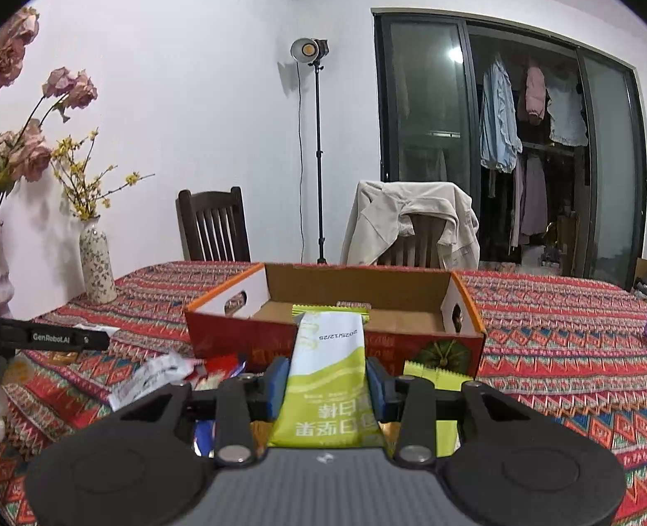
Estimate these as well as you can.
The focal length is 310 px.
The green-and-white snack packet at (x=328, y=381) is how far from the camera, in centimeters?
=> 11.8 centimeters
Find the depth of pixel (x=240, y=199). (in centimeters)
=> 131.6 centimeters
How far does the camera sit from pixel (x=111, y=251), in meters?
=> 0.706 meters
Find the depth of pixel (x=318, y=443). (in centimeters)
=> 8.6 centimeters
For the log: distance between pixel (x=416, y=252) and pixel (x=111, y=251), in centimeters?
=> 112.2 centimeters
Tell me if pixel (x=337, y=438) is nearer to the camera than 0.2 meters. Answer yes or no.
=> yes
